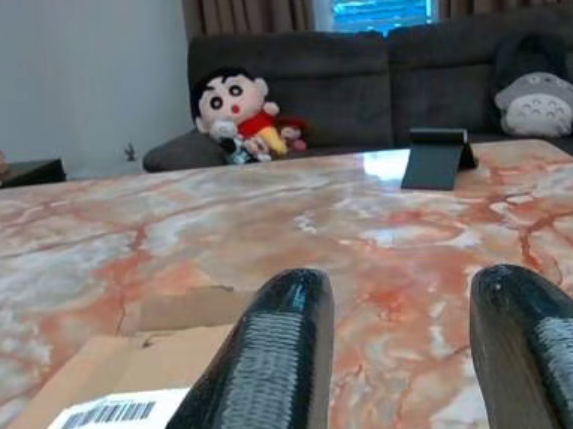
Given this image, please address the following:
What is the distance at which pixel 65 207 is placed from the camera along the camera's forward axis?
872 mm

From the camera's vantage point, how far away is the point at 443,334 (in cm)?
39.3

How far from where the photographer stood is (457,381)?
0.34 meters

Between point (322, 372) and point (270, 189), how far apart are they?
29.72 inches

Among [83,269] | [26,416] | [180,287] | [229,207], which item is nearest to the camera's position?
[26,416]

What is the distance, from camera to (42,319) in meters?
0.51

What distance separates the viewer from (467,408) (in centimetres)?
31.5

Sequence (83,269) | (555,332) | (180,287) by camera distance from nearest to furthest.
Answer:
1. (555,332)
2. (180,287)
3. (83,269)

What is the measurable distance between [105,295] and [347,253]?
0.710 ft

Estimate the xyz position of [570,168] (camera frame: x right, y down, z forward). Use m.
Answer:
(0.367, -0.061, 0.745)

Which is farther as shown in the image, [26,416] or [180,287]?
[180,287]

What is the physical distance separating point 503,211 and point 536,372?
585 millimetres

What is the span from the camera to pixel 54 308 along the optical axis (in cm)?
53.1

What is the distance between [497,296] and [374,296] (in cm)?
38.0

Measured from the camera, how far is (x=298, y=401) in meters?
0.06

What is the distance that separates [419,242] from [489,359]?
478 mm

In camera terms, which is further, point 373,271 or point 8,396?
point 373,271

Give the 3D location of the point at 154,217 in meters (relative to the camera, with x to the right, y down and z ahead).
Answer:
(-0.159, 0.004, 0.762)

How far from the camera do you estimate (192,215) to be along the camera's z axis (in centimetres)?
74.8

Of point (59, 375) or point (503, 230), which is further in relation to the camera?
point (503, 230)

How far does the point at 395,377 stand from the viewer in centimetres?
35.4

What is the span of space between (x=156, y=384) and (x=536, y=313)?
0.32 meters

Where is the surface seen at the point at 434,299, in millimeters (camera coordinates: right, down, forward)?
(111, 64, 442)
